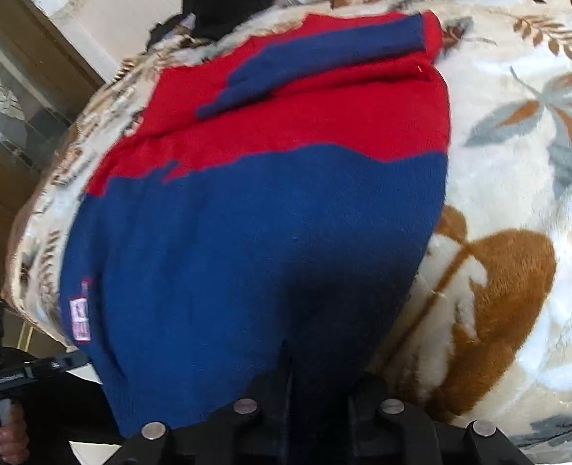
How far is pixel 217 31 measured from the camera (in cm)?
55.9

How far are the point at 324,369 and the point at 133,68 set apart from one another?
99.2cm

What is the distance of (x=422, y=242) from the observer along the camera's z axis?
0.122 m

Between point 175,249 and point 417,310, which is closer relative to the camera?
point 417,310

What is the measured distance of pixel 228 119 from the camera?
27.8cm

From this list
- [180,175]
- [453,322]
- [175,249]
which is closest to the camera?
[453,322]

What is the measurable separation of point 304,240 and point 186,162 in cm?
14.4

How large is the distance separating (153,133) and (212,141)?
140 mm

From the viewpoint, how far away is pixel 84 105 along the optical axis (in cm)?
112.1

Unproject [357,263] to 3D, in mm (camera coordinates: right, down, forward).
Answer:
(31, 13, 126)

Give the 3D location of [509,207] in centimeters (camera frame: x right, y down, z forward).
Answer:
(10.7, -1.5, 11.7)

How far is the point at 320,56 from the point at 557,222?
0.244m

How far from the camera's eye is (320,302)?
126mm

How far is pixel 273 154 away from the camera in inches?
7.13

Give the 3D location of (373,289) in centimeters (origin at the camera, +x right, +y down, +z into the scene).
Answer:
(3.6, 2.3, 11.9)

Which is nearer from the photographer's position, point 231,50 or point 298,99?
point 298,99

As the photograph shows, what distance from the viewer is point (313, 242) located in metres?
0.138

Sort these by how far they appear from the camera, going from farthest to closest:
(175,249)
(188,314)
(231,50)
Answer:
(231,50) > (175,249) > (188,314)

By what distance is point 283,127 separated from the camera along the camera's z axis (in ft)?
0.715

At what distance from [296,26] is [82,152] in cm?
53.3

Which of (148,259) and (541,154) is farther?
(148,259)

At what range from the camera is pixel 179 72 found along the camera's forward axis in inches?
15.82
